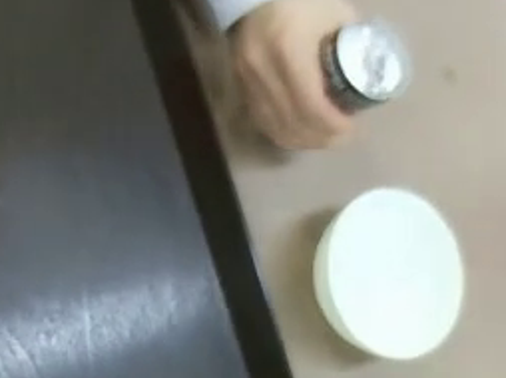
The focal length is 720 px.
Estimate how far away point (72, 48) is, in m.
0.444
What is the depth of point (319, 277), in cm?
45.6
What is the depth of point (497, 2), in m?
0.593
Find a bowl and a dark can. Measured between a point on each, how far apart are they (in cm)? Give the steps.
Bowl: pixel (387, 257), depth: about 46.1 cm
Dark can: pixel (365, 62), depth: about 38.4 cm
Gap across the image: about 11.1 cm
Depth gap = 46.1 - 38.4 = 7.7 cm
Distance = sqrt(gap across the image^2 + depth gap^2) = sqrt(11.1^2 + 7.7^2) = 13.5 cm
